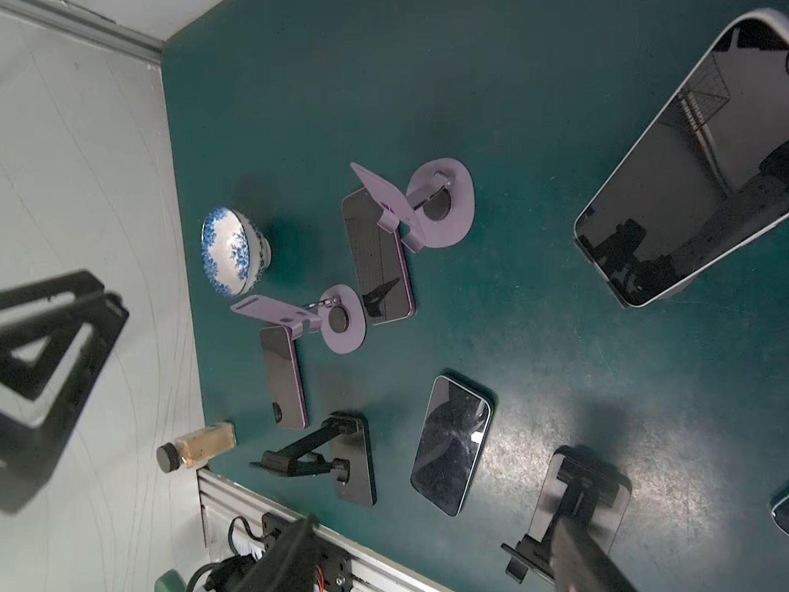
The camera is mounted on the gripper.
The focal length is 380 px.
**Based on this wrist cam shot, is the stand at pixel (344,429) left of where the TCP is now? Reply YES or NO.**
YES

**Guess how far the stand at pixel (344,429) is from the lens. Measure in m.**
0.49 metres

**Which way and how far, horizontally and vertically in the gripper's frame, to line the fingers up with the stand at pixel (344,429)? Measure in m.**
left by 0.11 metres, down by 0.24 metres

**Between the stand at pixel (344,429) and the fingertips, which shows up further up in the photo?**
the stand at pixel (344,429)

